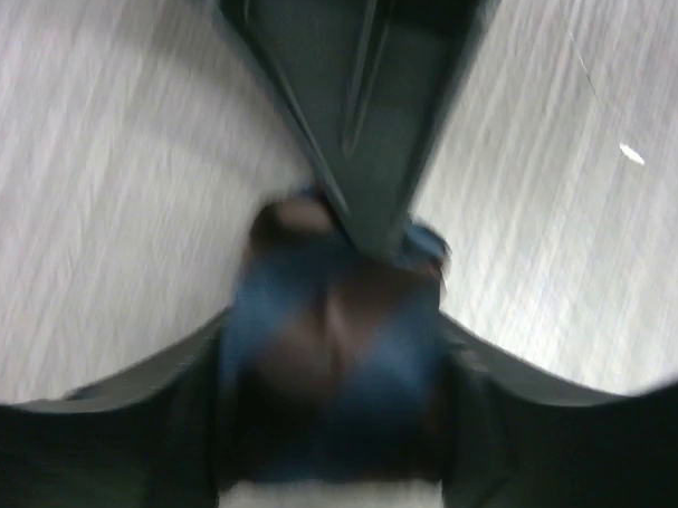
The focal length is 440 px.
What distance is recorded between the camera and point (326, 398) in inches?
4.40

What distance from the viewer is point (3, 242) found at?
16.1 cm

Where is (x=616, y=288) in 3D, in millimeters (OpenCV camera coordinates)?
(102, 13, 159)

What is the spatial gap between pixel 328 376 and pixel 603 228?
11.9 centimetres

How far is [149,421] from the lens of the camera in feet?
0.229

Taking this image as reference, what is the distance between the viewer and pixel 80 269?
0.526ft

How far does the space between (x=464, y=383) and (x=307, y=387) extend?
0.039m

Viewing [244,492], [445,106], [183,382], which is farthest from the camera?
[244,492]

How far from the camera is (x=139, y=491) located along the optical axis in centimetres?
6.7

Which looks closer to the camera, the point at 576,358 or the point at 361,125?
the point at 361,125

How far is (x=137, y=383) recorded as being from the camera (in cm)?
8.1

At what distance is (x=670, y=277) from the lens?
159 mm

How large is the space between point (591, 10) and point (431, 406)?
162 millimetres

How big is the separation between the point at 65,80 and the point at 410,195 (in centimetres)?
14.0

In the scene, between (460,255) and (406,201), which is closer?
(406,201)

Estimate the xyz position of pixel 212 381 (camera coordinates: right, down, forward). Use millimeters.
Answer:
(-31, 31, 106)

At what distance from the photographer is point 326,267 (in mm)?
121
